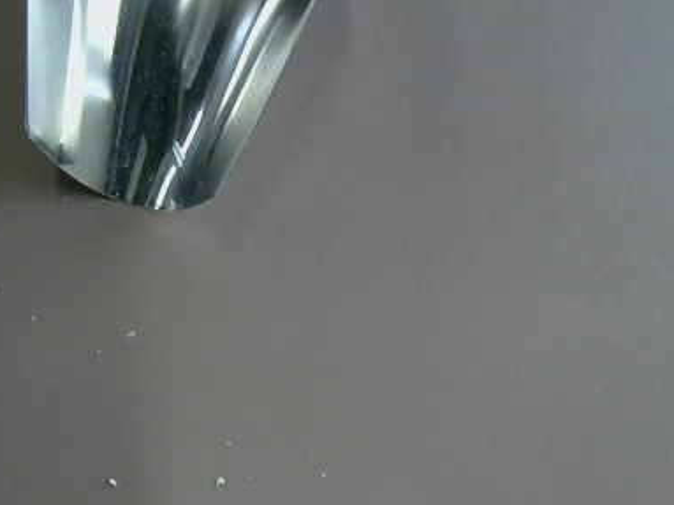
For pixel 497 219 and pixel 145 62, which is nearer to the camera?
pixel 145 62

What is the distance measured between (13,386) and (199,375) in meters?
0.069

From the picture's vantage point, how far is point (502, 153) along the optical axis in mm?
299

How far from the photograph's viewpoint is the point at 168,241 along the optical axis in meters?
0.292

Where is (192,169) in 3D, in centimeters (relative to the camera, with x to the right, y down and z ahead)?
(-5.1, -2.9, 28.5)

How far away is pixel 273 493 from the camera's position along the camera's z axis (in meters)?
0.295

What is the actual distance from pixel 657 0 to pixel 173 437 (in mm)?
234

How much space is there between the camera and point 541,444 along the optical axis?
0.300 meters

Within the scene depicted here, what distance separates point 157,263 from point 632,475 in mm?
191

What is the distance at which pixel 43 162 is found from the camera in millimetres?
290

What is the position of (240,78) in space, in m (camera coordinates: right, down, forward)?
(-0.033, -0.060, 0.282)

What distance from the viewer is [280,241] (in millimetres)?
294

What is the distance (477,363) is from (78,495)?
0.155 meters

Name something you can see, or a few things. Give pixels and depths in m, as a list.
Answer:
- metal scoop (171, 27): 0.273 m

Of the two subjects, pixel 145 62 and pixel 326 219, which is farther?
pixel 326 219

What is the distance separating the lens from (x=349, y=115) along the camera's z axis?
0.295 metres

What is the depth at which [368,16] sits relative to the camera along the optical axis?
0.295m

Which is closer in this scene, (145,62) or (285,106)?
(145,62)
